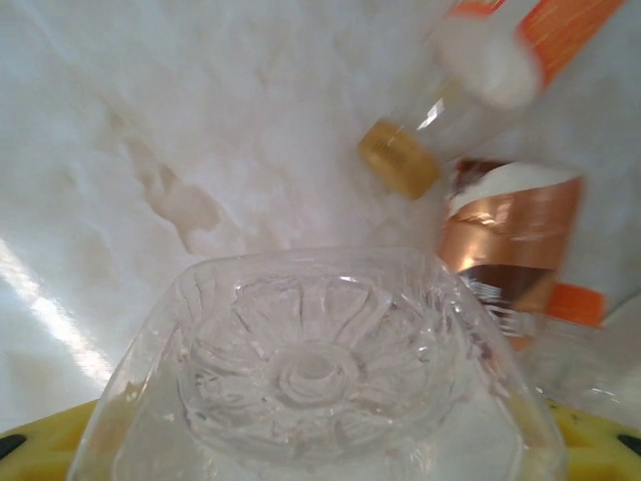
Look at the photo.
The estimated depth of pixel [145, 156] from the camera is 198 mm.
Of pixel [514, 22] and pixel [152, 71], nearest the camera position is pixel [514, 22].
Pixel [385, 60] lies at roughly 211 mm from the camera.
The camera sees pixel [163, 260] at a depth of 204 mm.
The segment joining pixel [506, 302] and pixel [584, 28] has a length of 123 mm.
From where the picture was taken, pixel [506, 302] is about 171 mm away.
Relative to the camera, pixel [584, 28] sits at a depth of 168 mm.
